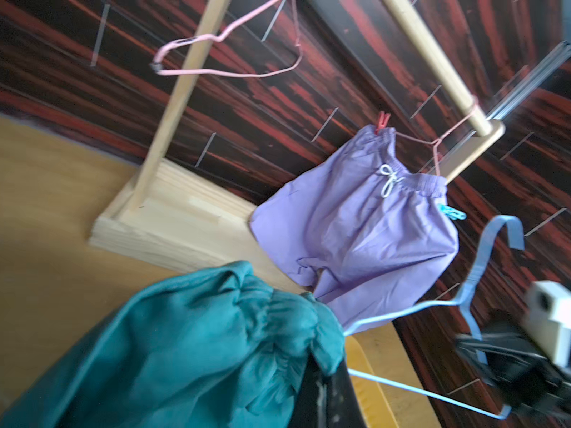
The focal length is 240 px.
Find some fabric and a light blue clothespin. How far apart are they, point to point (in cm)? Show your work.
Fabric: pixel (358, 244), depth ≈ 50.4 cm
Light blue clothespin: pixel (449, 213), depth ≈ 44.7 cm
Difference across the image ≈ 17.0 cm
Depth difference = 50.4 - 44.7 = 5.7 cm
Distance = sqrt(difference across the image^2 + depth difference^2) = sqrt(17.0^2 + 5.7^2) = 17.9 cm
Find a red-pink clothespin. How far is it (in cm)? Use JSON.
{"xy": [382, 122], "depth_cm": 60.3}
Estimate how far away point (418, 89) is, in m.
0.665
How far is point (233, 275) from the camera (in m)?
0.116
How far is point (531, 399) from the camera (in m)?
0.270
